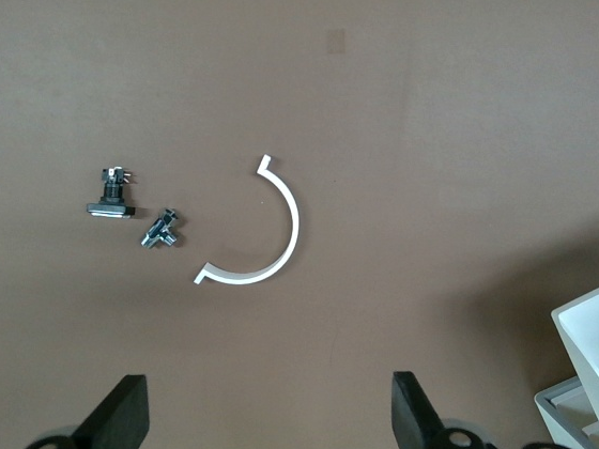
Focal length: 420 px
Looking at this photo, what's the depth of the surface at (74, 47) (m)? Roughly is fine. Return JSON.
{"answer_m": 0.52}
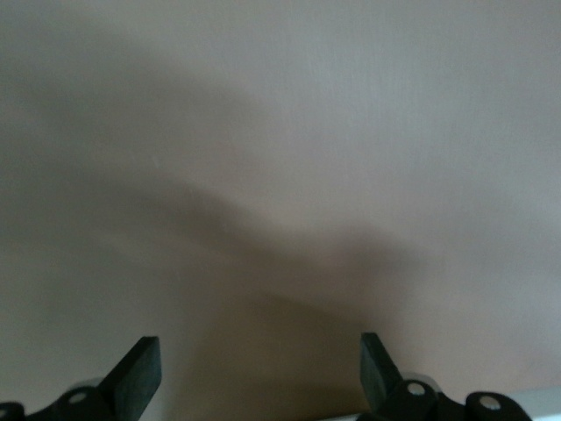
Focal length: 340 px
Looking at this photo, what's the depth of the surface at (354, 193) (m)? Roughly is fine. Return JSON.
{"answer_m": 0.25}
